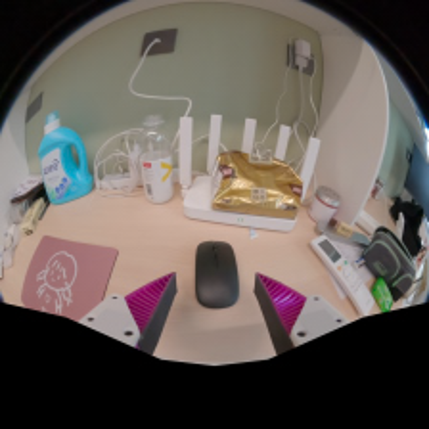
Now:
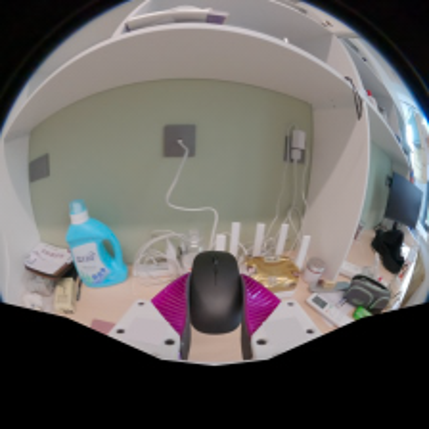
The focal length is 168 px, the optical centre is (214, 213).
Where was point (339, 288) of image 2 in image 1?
[357, 241]
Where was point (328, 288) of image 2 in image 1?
[343, 235]
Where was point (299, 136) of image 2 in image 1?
[303, 46]
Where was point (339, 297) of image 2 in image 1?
[357, 255]
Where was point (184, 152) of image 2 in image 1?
[160, 47]
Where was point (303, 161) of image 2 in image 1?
[311, 73]
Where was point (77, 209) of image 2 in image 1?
[51, 120]
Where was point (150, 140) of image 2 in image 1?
[129, 47]
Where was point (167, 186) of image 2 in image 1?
[140, 83]
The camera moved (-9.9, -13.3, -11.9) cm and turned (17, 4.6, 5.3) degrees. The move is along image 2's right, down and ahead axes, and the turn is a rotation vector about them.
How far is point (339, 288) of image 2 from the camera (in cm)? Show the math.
In image 1: (357, 241)
Lens distortion: too large to triangulate
Depth by eye ≈ 39.7 cm
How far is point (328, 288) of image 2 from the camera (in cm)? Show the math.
In image 1: (343, 235)
Lens distortion: too large to triangulate
Depth by eye ≈ 40.8 cm
